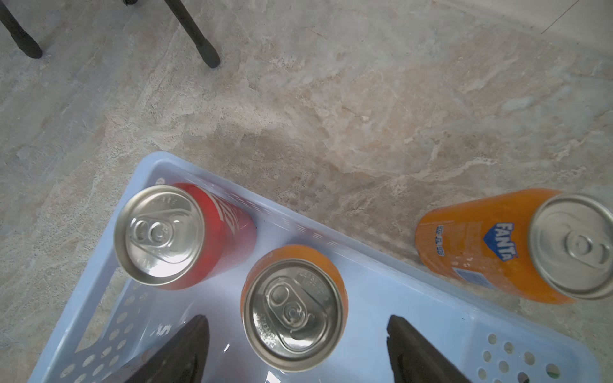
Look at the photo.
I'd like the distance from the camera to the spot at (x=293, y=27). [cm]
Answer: 27.8 cm.
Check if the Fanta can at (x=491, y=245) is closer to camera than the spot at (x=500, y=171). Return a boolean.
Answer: True
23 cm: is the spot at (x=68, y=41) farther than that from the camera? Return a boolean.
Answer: True
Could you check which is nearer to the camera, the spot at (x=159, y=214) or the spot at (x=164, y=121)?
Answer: The spot at (x=159, y=214).
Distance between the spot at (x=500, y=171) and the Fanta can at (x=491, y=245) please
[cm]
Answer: 16.0 cm.
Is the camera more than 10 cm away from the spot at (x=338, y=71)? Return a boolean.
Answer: True
